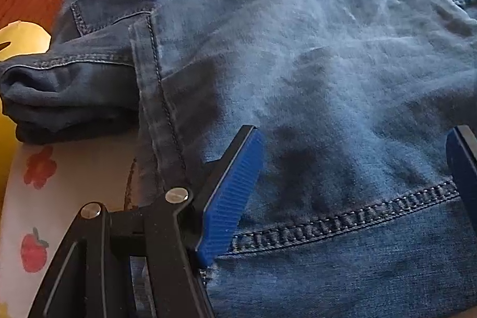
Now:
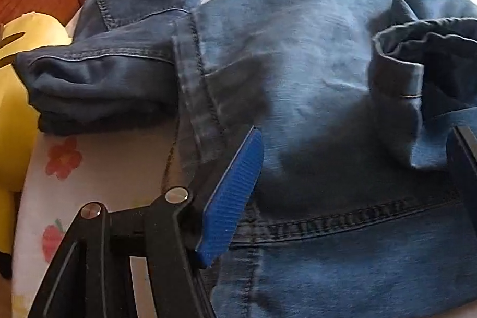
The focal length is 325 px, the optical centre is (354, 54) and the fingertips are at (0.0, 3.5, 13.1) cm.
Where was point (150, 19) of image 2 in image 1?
[119, 23]
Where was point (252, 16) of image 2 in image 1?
[212, 16]
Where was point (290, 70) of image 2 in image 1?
[244, 71]
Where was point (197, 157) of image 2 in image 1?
[155, 164]
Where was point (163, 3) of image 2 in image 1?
[133, 7]
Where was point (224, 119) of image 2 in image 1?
[178, 124]
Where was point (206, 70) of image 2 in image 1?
[163, 74]
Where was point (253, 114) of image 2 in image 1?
[205, 118]
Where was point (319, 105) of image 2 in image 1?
[278, 106]
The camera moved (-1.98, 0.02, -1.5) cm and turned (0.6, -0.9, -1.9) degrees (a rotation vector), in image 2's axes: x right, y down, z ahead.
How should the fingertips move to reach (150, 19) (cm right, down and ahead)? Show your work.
Match in image 1: (119, 23)
Lens distortion: too large to triangulate
Depth ≈ 24.1 cm
Right of the camera ≈ -17.8 cm
Down from the camera ≈ -3.1 cm
From the fingertips = (right, down, depth) - fingertips = (-17.8, -3.1, 24.1) - (0.0, 3.5, 13.1) = (-17.8, -6.6, 11.0) cm
Between the fingers? no
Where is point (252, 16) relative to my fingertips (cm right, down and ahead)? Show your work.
Match in image 1: (212, 16)
Lens distortion: too large to triangulate
Depth ≈ 21.1 cm
Right of the camera ≈ -6.9 cm
Down from the camera ≈ -2.5 cm
From the fingertips = (right, down, depth) - fingertips = (-6.9, -2.5, 21.1) - (0.0, 3.5, 13.1) = (-6.9, -6.0, 8.0) cm
Between the fingers? no
